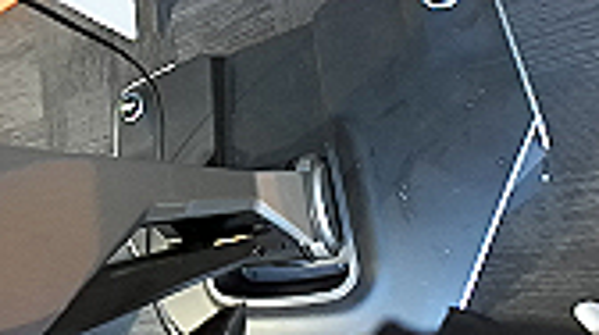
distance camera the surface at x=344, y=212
14.4 in.

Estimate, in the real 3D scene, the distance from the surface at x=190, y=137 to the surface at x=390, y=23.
13.8 in.

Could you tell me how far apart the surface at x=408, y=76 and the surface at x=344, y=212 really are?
7.6 in.

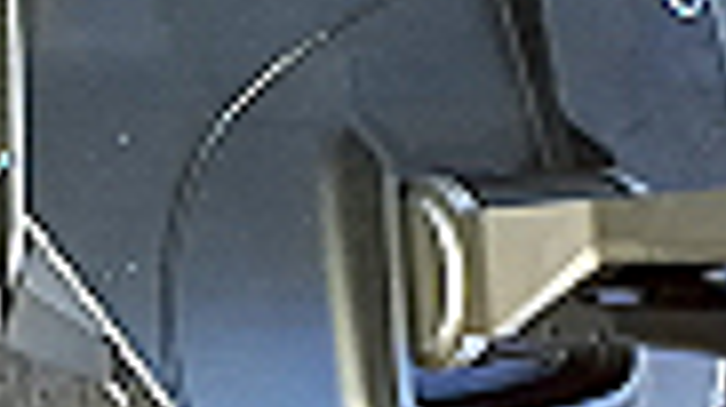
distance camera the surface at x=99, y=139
17.1 in.

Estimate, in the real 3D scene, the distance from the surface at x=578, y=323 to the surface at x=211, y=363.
8.6 in.

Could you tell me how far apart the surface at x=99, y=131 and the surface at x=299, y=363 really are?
7.5 in.

